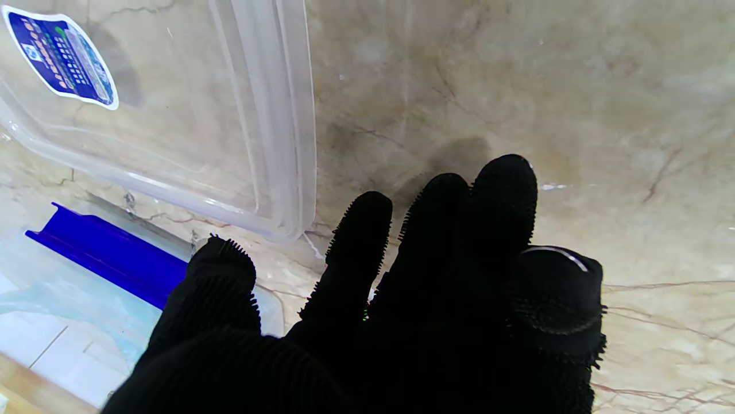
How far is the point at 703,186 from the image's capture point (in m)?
0.081

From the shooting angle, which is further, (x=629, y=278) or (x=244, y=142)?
(x=244, y=142)

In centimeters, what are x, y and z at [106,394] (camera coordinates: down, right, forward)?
(25.8, -37.0, 45.3)

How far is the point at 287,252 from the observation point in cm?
18.4

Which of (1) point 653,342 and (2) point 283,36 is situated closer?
(2) point 283,36

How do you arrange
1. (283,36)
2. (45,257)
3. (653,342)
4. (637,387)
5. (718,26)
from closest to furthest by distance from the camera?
(718,26)
(283,36)
(653,342)
(637,387)
(45,257)

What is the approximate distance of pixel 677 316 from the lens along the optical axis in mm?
110

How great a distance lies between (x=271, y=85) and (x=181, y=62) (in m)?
0.041

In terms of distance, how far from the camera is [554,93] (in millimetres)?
80

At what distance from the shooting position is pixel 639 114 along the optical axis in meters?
0.076

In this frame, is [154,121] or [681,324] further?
[154,121]

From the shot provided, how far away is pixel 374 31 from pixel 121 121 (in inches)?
5.81

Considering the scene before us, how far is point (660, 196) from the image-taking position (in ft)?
0.283

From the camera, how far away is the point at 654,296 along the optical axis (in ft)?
0.354

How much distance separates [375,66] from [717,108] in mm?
83

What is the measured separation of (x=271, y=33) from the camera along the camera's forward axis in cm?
9.8

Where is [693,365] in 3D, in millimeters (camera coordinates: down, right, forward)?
(59, 133, 122)

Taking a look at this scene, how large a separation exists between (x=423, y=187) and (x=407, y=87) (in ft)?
0.120

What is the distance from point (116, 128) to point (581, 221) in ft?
0.716

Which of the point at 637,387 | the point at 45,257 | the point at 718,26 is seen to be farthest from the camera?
the point at 45,257

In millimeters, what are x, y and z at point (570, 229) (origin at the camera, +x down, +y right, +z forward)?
(4, 70, 104)

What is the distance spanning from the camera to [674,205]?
0.086 m

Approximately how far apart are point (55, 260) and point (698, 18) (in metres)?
0.314
